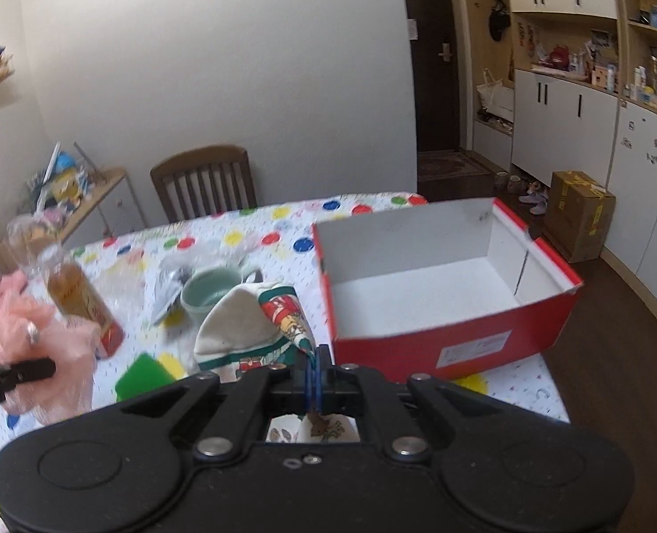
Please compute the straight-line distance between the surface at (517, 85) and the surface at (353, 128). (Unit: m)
Roughly 1.67 m.
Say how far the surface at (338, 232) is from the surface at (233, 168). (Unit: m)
Roughly 0.97 m.
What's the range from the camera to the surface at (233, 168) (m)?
Roughly 1.26 m.
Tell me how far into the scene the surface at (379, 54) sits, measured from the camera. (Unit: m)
Roughly 1.13 m.
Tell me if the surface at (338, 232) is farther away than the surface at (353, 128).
No.
